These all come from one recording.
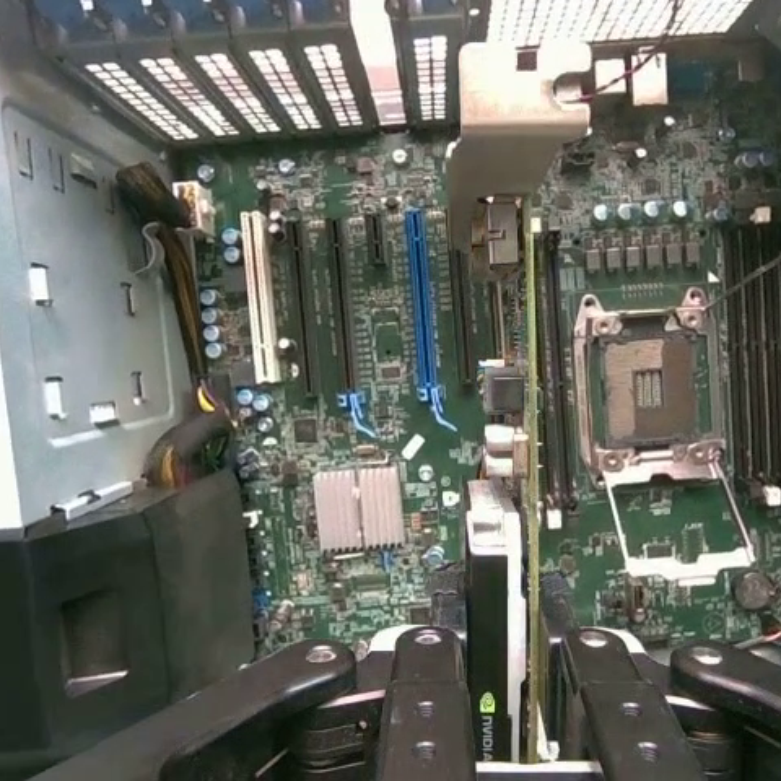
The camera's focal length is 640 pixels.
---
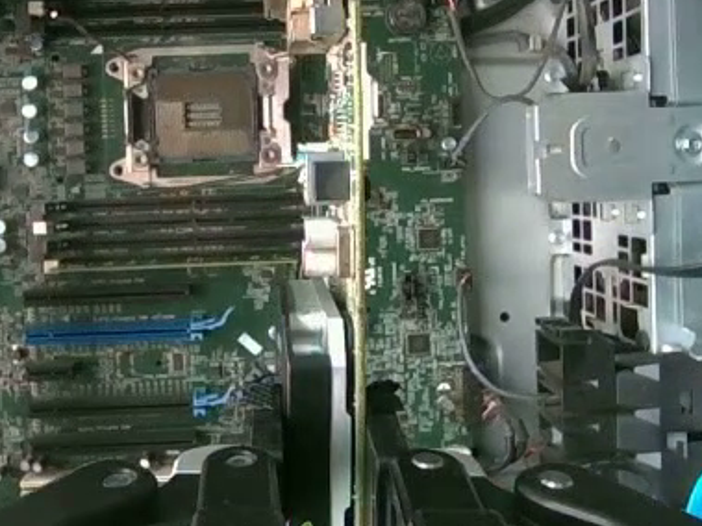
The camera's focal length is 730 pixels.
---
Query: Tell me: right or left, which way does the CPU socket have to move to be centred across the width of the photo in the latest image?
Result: Right.
